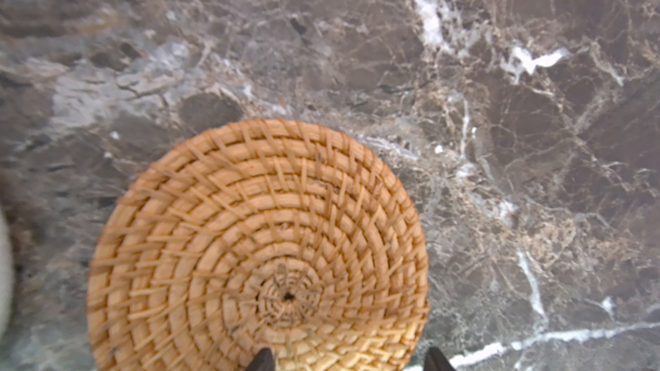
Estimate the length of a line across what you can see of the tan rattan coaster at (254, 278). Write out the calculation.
True size ≈ 10.1 cm
Edges: (89, 272), (428, 301)
Size in the image = √((428 − 89)² + (301 − 272)²) = 340 px
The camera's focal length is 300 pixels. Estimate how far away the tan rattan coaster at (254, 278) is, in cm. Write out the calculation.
Depth = focal length × true size ÷ size in the image = 300 × 10.1 ÷ 340 = 8.9 cm
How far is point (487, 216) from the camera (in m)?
0.120
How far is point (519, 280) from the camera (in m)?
0.129
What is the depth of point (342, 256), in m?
0.099
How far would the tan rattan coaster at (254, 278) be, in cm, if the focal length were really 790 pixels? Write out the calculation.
Depth = focal length × true size ÷ size in the image = 790 × 10.1 ÷ 340 = 23.5 cm
